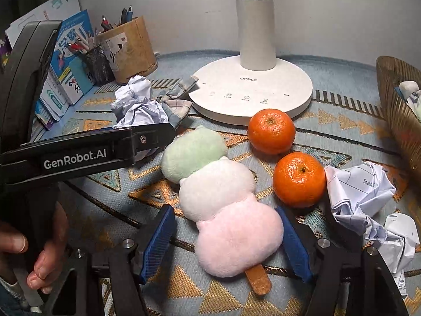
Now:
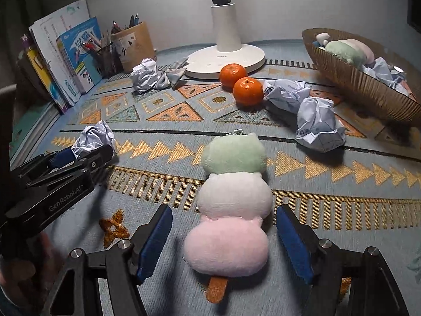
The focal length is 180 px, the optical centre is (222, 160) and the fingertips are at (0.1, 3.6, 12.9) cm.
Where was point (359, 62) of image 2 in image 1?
out of view
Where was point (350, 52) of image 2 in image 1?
out of view
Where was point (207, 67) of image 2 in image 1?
[226, 100]
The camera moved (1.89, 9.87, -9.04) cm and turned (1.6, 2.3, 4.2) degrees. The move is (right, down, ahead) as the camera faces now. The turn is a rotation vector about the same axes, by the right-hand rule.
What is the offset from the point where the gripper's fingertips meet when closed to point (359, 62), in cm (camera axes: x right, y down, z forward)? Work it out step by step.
Same point in image 1: out of view, so can't triangulate
Depth ≈ 14.9 cm
Right of the camera ≈ 16.8 cm
Down from the camera ≈ -12.1 cm
Offset = (right, down, depth) − fingertips = (16.8, -12.1, 14.9) − (0.1, 3.6, 12.9) = (16.7, -15.7, 2.0) cm
Between the fingers? no
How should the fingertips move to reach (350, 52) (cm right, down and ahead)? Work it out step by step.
Same point in image 1: out of view, so can't triangulate
Depth ≈ 14.5 cm
Right of the camera ≈ 15.3 cm
Down from the camera ≈ -12.9 cm
Offset = (right, down, depth) − fingertips = (15.3, -12.9, 14.5) − (0.1, 3.6, 12.9) = (15.2, -16.5, 1.6) cm
Between the fingers? no
